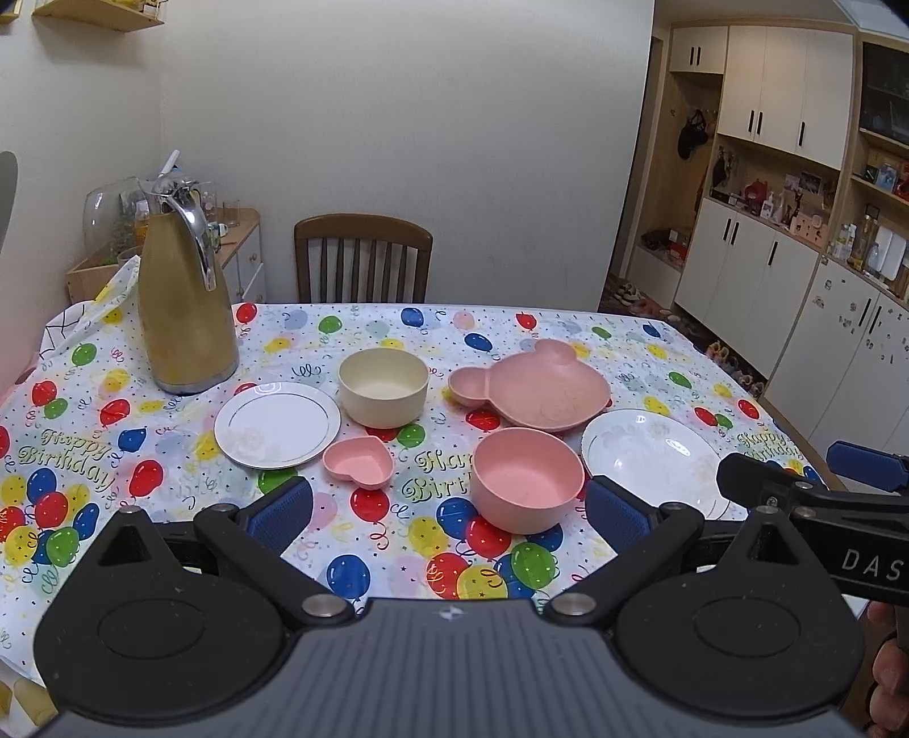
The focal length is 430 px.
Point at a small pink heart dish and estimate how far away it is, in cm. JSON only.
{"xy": [361, 460], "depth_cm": 46.3}
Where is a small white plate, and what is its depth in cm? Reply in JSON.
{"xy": [282, 424], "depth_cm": 49.3}
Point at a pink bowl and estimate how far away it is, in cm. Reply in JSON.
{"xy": [525, 475], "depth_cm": 45.9}
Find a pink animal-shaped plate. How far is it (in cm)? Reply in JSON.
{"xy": [544, 388], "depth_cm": 61.9}
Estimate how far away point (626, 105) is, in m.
1.209
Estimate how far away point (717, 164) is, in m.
2.166
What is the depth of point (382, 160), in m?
1.212
